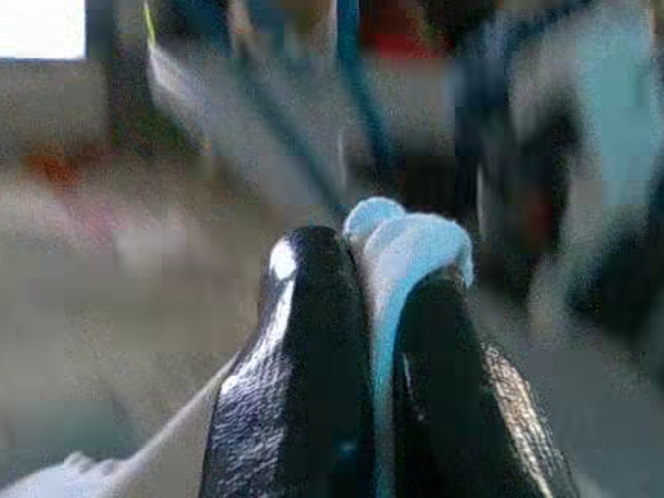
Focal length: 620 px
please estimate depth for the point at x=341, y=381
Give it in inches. around 2.4 inches
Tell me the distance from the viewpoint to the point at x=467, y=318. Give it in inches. around 2.8 inches
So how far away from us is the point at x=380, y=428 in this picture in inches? around 2.6 inches
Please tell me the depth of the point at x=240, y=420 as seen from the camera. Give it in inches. around 2.4 inches
